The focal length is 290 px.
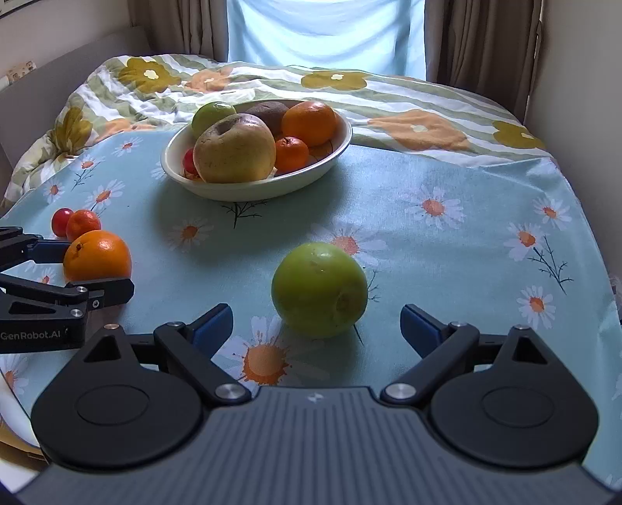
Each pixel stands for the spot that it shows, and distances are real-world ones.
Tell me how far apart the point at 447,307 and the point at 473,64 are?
138.1 centimetres

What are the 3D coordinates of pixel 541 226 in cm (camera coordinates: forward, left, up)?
(22.4, -22.6, 1.3)

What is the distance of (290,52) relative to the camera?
1346 millimetres

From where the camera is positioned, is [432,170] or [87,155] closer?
[432,170]

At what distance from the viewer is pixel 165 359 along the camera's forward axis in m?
0.075

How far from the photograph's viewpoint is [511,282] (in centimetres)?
18.3

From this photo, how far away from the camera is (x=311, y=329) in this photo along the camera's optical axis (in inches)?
4.86

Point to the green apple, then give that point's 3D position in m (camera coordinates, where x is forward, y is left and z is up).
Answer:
[318, 289], at (0.117, -0.002, -0.020)

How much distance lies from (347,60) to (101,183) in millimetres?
1415

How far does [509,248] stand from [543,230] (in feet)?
0.206

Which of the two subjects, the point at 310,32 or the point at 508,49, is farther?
the point at 310,32

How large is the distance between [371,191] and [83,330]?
0.241 metres

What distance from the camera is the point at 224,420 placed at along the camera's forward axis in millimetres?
47

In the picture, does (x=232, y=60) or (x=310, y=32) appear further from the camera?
(x=232, y=60)

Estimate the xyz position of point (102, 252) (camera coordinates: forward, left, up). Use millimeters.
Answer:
(158, 144, -9)

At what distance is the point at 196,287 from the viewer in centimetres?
19.0

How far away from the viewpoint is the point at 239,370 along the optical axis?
0.150 m

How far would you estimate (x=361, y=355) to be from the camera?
15.6cm
